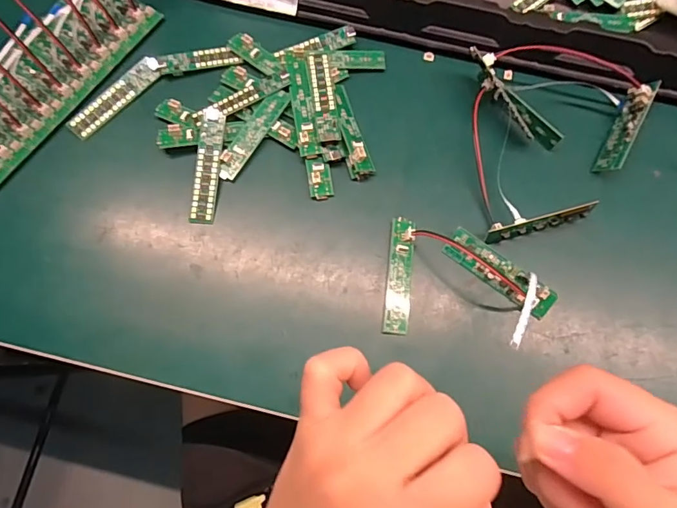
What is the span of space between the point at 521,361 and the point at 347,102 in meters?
0.237

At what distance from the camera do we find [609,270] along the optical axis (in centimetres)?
33.6

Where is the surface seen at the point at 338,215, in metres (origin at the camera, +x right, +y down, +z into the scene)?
(0.000, -0.029, 0.348)

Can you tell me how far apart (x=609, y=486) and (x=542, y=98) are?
1.033 feet

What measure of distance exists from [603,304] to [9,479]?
1.093m

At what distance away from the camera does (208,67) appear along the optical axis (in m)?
0.380

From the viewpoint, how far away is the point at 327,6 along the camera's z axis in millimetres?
388

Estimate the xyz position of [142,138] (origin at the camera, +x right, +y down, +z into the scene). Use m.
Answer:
(-0.158, -0.093, 0.370)

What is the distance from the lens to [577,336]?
12.52 inches

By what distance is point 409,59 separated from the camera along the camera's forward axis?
0.388m

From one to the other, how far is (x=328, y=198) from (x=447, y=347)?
0.140 meters

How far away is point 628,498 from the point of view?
153mm

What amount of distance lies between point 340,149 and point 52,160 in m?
0.226

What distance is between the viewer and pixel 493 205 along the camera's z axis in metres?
0.339

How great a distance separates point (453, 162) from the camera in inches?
13.98

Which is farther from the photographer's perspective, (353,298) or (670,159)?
(670,159)

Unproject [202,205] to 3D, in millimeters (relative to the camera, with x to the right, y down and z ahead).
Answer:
(-101, -36, 343)

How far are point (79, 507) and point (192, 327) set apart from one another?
34.35 inches

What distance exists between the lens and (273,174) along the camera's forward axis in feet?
1.169

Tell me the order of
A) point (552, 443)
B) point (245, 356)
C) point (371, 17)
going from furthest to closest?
point (371, 17)
point (245, 356)
point (552, 443)

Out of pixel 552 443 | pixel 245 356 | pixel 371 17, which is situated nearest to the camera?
pixel 552 443

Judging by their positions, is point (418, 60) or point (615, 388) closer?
point (615, 388)
